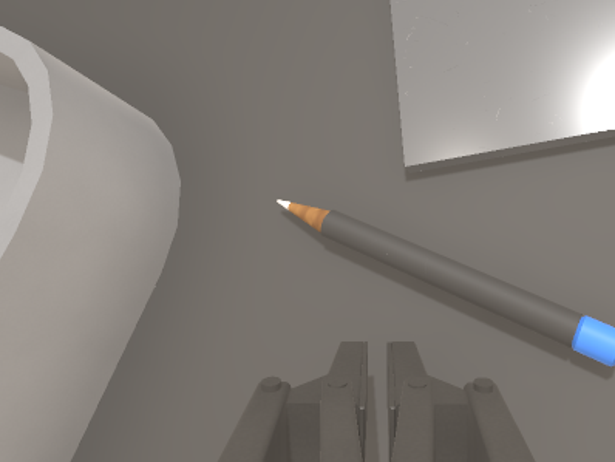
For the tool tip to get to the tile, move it 5.2 centimeters to the right, 9.5 centimeters up and 3.7 centimeters forward.
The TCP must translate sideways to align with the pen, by 2.7 centimeters to the right.
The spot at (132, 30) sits 19.9 centimeters from the gripper's fingertips.
